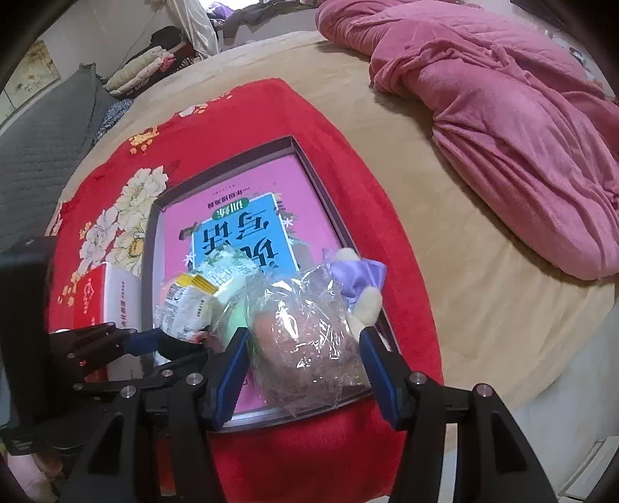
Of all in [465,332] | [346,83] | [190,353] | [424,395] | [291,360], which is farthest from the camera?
[346,83]

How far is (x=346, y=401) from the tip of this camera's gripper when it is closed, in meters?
0.062

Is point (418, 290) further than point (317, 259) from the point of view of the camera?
No

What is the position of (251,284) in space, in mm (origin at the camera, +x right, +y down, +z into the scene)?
(-31, 8, 130)

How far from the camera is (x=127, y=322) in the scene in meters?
0.186

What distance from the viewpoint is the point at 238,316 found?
159 mm

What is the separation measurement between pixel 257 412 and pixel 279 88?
0.579 m

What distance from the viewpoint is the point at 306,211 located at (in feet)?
0.831

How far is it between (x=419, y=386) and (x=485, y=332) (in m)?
0.166

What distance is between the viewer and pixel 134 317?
0.652ft

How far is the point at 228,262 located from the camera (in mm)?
203

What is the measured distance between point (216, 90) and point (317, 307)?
779 millimetres

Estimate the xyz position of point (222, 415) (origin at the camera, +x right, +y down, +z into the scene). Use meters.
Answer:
(-0.030, 0.051, 0.068)

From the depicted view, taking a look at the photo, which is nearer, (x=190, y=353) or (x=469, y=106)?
(x=190, y=353)

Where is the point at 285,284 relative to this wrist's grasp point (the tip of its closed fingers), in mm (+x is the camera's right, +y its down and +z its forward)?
(-13, -29, 1)

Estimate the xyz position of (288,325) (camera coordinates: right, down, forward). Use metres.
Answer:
(-0.010, 0.029, 0.121)

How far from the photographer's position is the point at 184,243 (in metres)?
0.273

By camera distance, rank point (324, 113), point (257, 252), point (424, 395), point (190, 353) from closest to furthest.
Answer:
point (424, 395)
point (190, 353)
point (257, 252)
point (324, 113)

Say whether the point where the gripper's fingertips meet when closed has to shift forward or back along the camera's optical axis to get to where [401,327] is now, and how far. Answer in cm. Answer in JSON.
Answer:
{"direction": "forward", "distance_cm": 5.2}

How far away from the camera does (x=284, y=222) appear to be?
252 mm

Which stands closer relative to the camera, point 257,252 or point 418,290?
point 418,290

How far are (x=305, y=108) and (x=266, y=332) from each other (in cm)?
40.9

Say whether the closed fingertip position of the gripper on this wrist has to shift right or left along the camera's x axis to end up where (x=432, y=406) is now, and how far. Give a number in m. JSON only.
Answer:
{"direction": "right", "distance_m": 0.040}

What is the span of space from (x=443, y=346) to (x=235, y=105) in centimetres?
57.7

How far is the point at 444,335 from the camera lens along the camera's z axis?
18.2 cm

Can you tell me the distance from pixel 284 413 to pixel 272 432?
27mm

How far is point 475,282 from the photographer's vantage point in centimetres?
19.4
